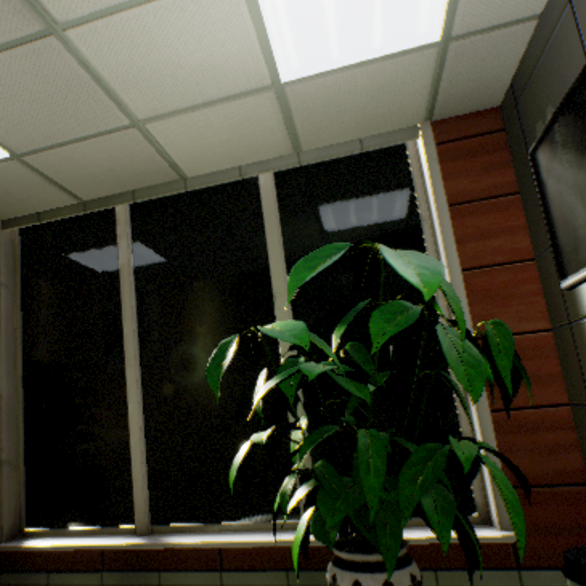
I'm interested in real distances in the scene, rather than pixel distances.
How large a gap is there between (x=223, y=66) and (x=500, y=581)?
3701 mm

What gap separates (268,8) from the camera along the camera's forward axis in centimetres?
269

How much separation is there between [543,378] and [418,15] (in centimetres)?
246

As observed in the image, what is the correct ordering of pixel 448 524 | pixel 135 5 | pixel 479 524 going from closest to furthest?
pixel 135 5, pixel 448 524, pixel 479 524

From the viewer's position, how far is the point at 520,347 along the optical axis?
12.7ft

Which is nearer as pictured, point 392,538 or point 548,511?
point 392,538

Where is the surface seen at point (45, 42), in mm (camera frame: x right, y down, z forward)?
(-1325, -1339, 2565)

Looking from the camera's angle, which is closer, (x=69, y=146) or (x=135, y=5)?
(x=135, y=5)

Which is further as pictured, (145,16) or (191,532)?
(191,532)

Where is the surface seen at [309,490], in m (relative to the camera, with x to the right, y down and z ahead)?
(0.07, 1.19, 3.15)

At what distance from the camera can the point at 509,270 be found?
3.96 m

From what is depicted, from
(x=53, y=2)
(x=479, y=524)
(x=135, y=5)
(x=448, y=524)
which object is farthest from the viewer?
(x=479, y=524)

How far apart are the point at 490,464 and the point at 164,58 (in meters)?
2.88

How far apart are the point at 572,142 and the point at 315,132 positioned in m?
1.79

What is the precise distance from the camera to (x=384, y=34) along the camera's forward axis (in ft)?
10.1

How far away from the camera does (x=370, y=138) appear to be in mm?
4282

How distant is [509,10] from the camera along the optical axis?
3.11 meters

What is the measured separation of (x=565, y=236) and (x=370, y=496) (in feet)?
5.72

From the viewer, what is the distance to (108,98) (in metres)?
3.13

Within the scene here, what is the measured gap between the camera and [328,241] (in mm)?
4359

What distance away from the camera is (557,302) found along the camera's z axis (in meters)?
3.65

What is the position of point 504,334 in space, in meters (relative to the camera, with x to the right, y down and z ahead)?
(1.23, 0.25, 3.36)

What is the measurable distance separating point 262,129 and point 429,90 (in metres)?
1.17
